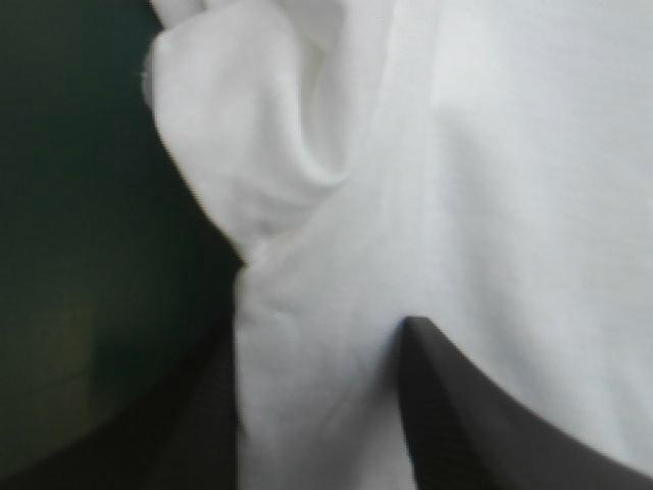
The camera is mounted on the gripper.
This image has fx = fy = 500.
So how far away from us is point column 304, row 239 in this picture, in cm? Leave out the unit. 11.4
Is the camera more than 6 centimetres away from point column 651, row 395? Reply YES or NO. YES
Assess if point column 508, row 446 is at a larger distance from the camera than point column 225, row 288. Reply YES or NO. NO
is the shirt at pixel column 510, row 152 further away than 18 centimetres from cam
Reply YES or NO. NO
Is the gap between the camera and point column 50, row 362 smaller than 6.5 centimetres? Reply YES or NO. NO
What depth would a depth sensor at the camera report for point column 599, row 352, in cm? Leave out the unit. 13.2
Find out if point column 450, row 279 is farther than 7.5 centimetres from the camera
Reply YES or NO. YES
